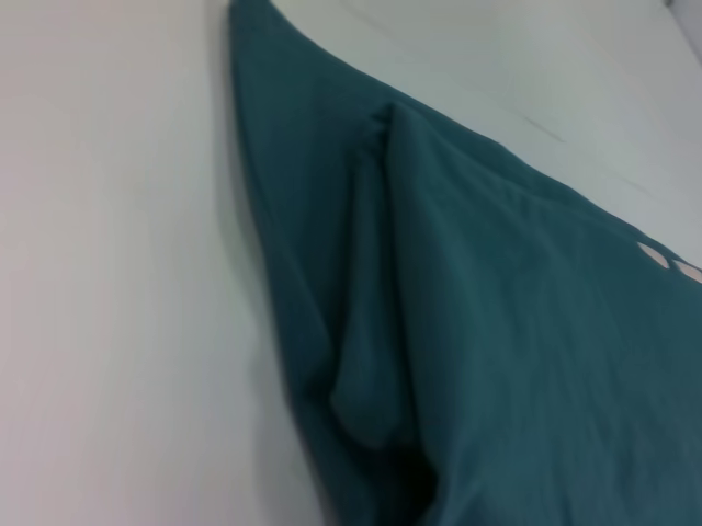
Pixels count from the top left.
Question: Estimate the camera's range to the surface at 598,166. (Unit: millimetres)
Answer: 512 millimetres.

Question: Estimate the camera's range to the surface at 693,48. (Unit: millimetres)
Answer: 1062 millimetres.

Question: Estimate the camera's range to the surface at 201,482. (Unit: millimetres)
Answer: 184 millimetres.

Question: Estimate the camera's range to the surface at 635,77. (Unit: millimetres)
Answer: 728 millimetres.

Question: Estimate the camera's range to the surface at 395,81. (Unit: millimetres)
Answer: 371 millimetres.

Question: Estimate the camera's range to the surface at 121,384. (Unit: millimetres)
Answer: 183 millimetres.

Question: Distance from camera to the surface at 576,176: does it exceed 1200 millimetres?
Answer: No.

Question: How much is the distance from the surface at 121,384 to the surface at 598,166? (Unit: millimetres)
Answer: 429 millimetres.

